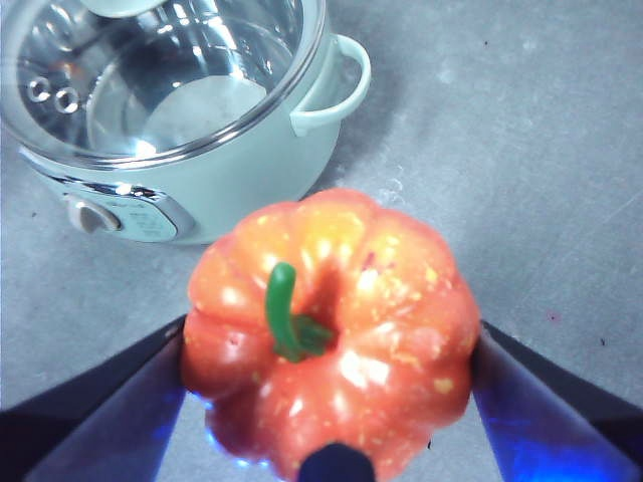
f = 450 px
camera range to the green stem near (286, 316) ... 9.8 centimetres
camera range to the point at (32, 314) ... 38.4 centimetres
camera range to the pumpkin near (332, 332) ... 10.8 centimetres
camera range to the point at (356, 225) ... 11.3 centimetres
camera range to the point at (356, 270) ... 10.8 centimetres
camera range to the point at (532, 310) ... 35.1 centimetres
